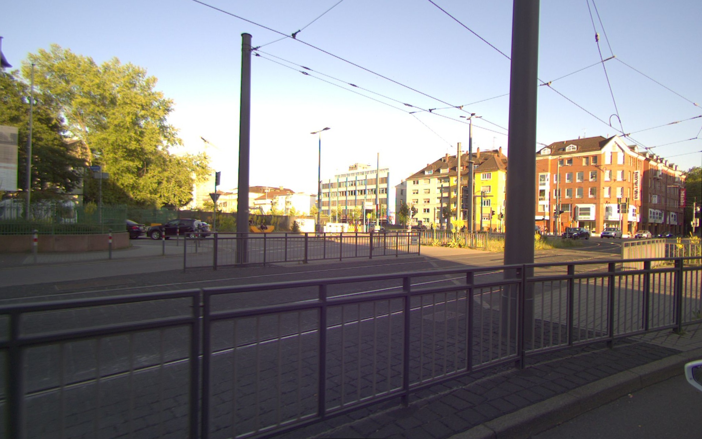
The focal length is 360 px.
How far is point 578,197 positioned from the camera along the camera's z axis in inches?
2993

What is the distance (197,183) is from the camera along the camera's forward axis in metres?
56.9

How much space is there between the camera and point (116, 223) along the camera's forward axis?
15.5m

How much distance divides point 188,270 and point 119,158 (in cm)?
4645

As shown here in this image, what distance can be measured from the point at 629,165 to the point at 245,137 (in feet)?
293

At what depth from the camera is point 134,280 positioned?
749 cm

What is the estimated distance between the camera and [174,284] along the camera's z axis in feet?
23.9

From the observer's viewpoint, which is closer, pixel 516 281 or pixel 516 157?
pixel 516 281

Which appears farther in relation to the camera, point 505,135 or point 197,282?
point 197,282

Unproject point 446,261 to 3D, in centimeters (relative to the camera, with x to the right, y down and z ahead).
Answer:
(321, 128, 1241)

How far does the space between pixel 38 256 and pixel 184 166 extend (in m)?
47.1

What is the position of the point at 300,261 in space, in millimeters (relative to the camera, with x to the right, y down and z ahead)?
(-1633, 1165, 11001)

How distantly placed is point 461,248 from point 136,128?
163ft

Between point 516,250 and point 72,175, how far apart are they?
58026mm

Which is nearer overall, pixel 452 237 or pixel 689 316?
pixel 689 316

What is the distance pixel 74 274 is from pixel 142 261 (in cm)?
279

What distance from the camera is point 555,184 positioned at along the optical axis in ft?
260

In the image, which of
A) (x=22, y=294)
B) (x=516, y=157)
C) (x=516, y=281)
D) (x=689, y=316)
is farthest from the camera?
(x=22, y=294)

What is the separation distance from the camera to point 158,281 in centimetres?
758

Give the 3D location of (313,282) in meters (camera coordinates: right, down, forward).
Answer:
(-0.84, 1.22, 7.60)

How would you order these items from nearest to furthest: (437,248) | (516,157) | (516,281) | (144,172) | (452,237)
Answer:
(516,281) → (516,157) → (437,248) → (452,237) → (144,172)

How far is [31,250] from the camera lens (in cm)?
1275

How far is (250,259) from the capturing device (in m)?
11.6
